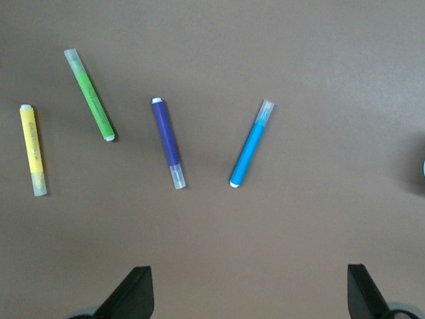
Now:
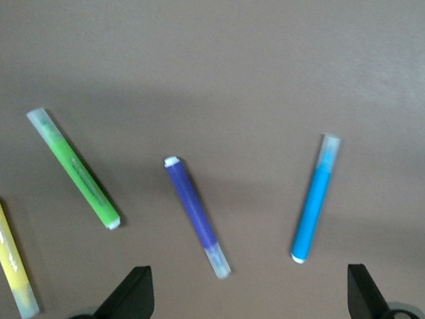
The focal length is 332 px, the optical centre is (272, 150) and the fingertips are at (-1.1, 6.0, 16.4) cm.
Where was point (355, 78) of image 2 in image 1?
[290, 64]
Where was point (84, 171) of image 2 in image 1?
[95, 98]
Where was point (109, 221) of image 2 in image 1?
[106, 135]
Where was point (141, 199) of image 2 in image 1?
[131, 124]
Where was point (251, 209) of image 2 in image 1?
[206, 144]
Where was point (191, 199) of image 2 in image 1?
[165, 130]
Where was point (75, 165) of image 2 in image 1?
[90, 92]
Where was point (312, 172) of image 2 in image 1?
[252, 124]
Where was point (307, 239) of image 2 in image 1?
[242, 172]
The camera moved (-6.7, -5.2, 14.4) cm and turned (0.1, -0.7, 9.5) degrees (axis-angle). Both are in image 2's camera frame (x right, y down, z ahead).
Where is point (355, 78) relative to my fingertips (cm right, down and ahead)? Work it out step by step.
In image 1: (290, 64)
Lens distortion: small
With the camera's turn undone = (290, 64) rotated by (-0.1, 0.7, -9.5) degrees = (280, 62)
Disparity in x = 280 - 355 = -75 px
Pixels from centre = 280 - 272 = 8 px
Depth = (focal length * move right - pixels from centre * move ahead) / disparity = (332 * (-6.7) - 8 * 14.4) / (-75) = (-2224.4 - 115.2) / (-75) = -2339.6 / (-75) = 31.2 cm
Right of the camera = (x - centre x) * depth / focal length = (355 - 272) * 31.2 / 332 = 7.8 cm
Down from the camera = (y - centre y) * depth / focal length = (78 - 150) * 31.2 / 332 = -6.8 cm
Offset = (right, down, depth) - fingertips = (7.8, -6.8, 31.2) - (-1.1, 6.0, 16.4) = (8.9, -12.8, 14.8) cm
Would the fingertips close on that exact spot? no
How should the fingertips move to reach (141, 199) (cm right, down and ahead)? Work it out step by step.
In image 1: (131, 124)
Lens distortion: small
With the camera's turn undone = (131, 124) rotated by (-0.1, 0.7, -9.5) degrees = (133, 148)
Disparity in y = 148 - 199 = -51 px
Pixels from centre = 148 - 150 = -2 px
Depth = (focal length * move down - pixels from centre * move ahead) / disparity = (332 * (-5.2) - (-2) * 14.4) / (-51) = (-1726.4 - (-28.8)) / (-51) = -1697.6 / (-51) = 33.3 cm
Right of the camera = (x - centre x) * depth / focal length = (141 - 272) * 33.3 / 332 = -13.1 cm
Down from the camera = (y - centre y) * depth / focal length = (199 - 150) * 33.3 / 332 = 4.9 cm
Offset = (right, down, depth) - fingertips = (-13.1, 4.9, 33.3) - (-1.1, 6.0, 16.4) = (-12.0, -1.1, 16.9) cm
Would the fingertips close on that exact spot? no
